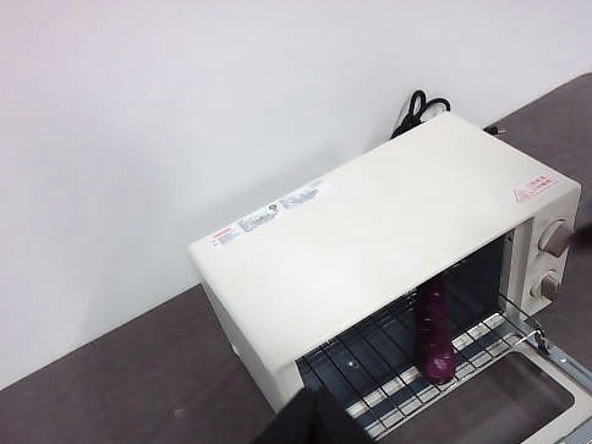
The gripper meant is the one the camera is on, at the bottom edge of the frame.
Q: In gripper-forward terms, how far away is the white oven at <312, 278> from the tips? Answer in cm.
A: 39.2
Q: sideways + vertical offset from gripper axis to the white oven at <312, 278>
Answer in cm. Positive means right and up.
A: (-0.1, -9.9)
